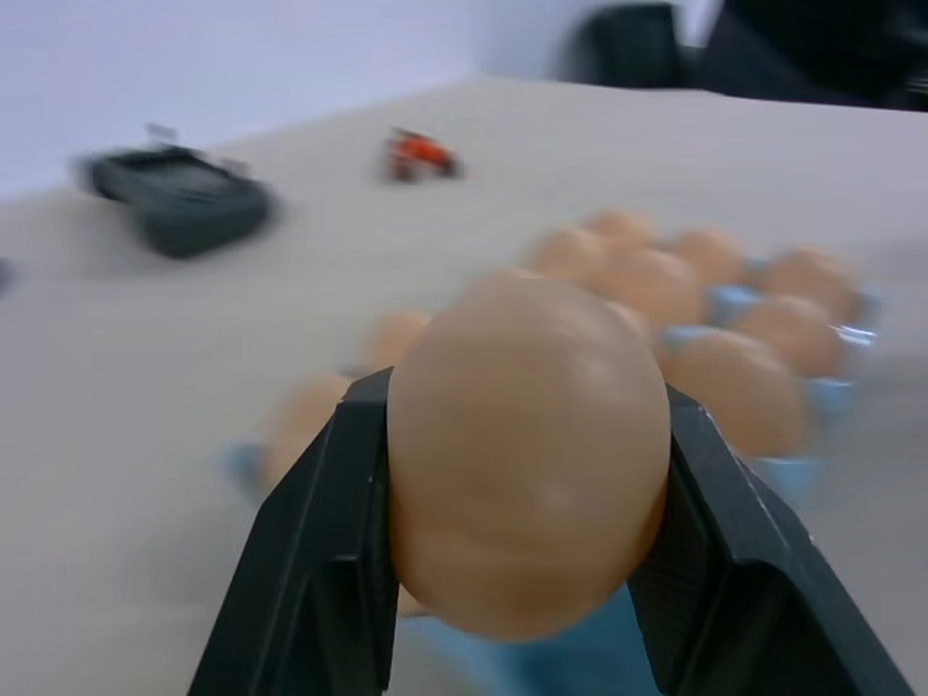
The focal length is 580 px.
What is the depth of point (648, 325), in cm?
21.9
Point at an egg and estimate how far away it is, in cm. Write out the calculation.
Pixel: (529, 412)
Edge pixels: (390, 459), (667, 459)
Size in pixels = 667 - 390 = 277 px
Physical size ≈ 3.3 cm
Distance from the camera = focal length * physical size / size in pixels = 580 * 3.3 / 277 = 6.9 cm
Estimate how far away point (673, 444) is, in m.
0.07
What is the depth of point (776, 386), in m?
0.17
